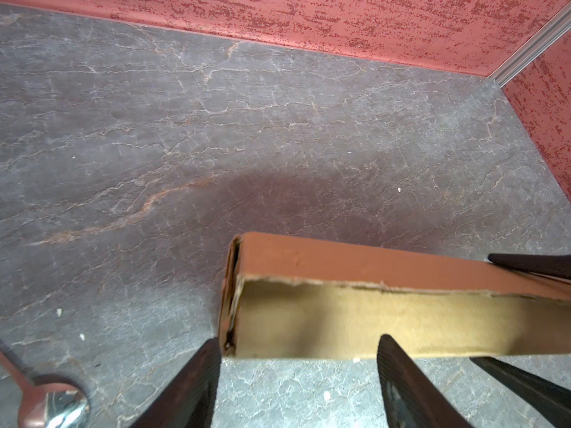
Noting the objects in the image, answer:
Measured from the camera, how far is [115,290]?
240 millimetres

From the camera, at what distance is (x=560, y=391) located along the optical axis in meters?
0.14

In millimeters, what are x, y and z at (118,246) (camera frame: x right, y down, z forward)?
(-167, 31, 254)

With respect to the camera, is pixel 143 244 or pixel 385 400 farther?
pixel 143 244

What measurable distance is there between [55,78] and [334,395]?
0.47 meters

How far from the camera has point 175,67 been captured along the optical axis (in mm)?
355

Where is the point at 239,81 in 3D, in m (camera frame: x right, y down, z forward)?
(-0.070, -0.193, 0.375)

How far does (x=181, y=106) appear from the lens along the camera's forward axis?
1.095 feet

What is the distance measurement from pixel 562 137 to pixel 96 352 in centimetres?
93.1

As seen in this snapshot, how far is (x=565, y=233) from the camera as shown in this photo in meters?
0.45

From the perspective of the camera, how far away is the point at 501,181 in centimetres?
45.5

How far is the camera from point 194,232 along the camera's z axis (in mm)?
277

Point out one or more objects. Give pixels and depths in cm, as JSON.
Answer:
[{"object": "spoon", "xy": [51, 403], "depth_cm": 19.8}]

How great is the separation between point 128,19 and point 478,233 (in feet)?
2.12

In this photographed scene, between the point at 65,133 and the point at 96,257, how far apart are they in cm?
14.4

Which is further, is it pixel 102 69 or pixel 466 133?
pixel 466 133

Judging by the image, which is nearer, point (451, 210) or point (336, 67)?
point (451, 210)

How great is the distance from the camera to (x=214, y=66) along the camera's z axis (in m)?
0.37
